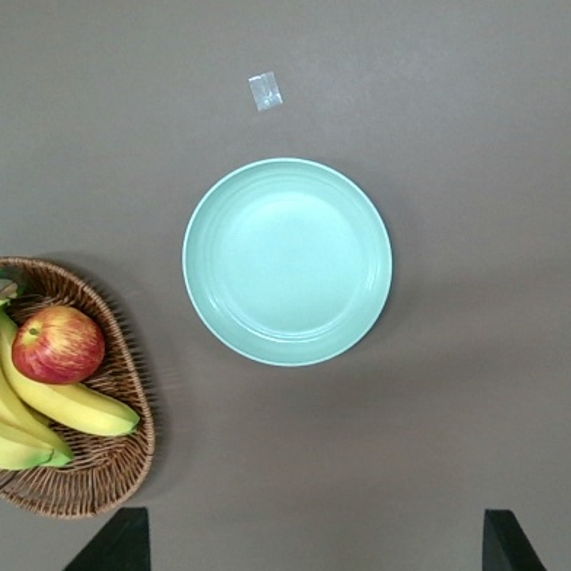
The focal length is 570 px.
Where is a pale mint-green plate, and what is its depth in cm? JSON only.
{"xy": [286, 258], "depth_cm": 54.9}
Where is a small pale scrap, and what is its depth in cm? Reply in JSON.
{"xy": [267, 93], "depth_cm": 52.0}
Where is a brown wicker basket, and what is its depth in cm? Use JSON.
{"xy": [108, 469], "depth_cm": 60.3}
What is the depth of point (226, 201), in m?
0.53
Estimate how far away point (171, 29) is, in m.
0.51
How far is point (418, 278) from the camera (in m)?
0.55
